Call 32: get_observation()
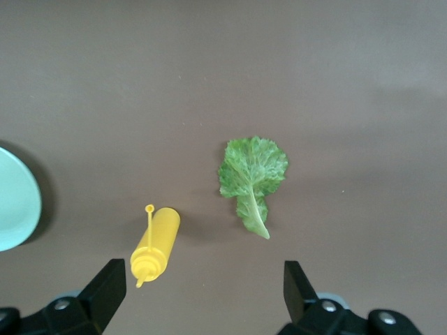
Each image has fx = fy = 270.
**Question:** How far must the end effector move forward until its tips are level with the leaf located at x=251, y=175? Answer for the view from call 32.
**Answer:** 0.290 meters

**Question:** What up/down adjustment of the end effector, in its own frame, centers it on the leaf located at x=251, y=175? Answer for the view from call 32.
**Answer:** Up: 0.015 meters

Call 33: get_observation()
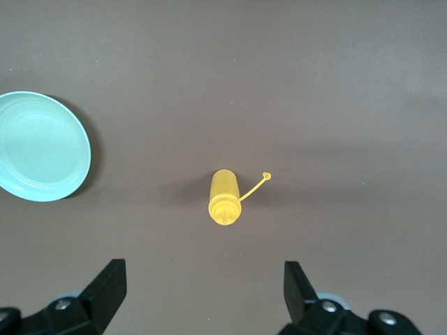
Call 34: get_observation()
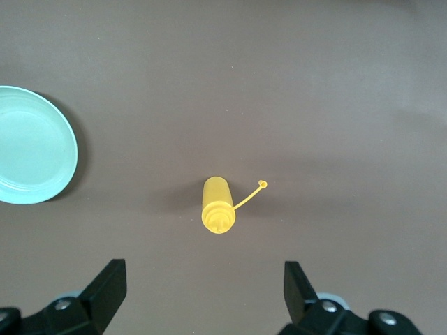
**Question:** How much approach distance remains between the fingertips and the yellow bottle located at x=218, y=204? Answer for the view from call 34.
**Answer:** 0.211 meters

